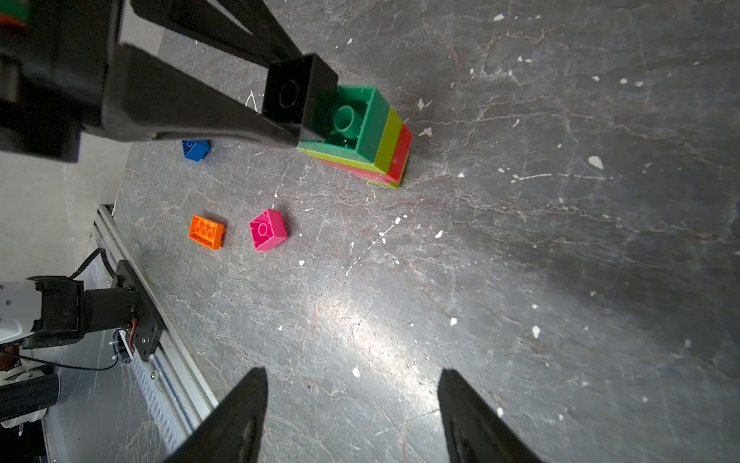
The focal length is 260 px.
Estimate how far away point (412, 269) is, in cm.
21.4
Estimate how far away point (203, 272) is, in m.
0.36
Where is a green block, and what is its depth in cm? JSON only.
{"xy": [379, 166], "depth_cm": 16.4}
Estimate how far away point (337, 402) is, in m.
0.24
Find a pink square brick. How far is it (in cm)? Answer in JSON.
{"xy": [268, 227], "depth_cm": 27.6}
